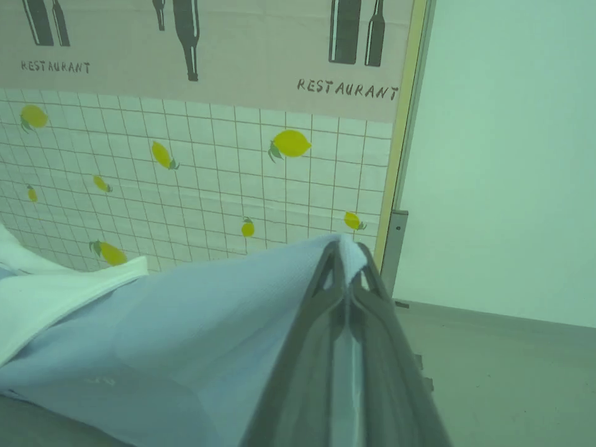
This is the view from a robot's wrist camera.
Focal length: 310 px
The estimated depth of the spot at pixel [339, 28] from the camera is 48.3 cm.
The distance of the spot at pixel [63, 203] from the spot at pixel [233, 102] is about 47.1 cm.
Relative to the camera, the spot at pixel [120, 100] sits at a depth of 60.4 cm.
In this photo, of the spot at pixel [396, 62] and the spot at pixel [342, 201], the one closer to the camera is the spot at pixel [396, 62].
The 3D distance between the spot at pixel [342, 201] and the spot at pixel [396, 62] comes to 26.1 cm.
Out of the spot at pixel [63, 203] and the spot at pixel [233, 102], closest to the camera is the spot at pixel [233, 102].
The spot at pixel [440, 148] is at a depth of 63.5 cm.
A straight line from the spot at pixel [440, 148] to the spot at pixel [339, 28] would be 32.5 cm long.
